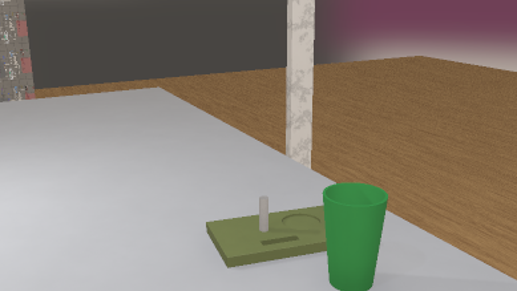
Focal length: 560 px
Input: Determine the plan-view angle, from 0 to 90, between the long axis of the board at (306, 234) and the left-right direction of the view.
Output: About 19°
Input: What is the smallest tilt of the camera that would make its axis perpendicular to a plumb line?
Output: About 17°
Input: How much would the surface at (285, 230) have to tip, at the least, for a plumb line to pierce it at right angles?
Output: About 5°
